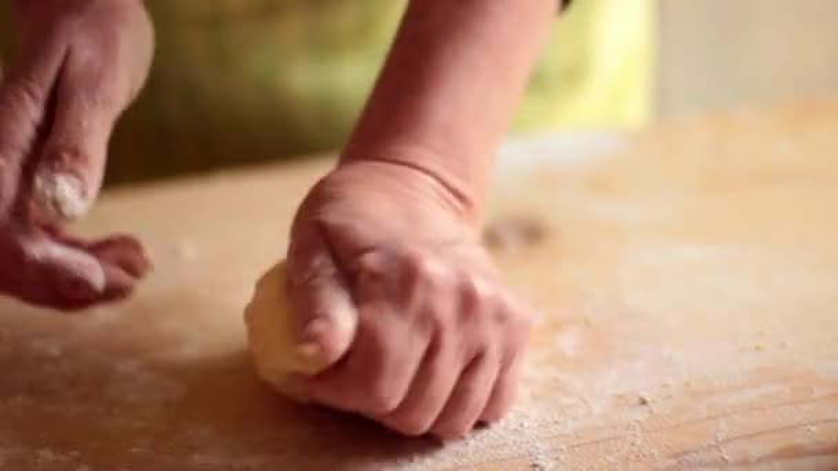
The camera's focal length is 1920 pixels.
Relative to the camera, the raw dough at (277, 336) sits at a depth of 769mm.
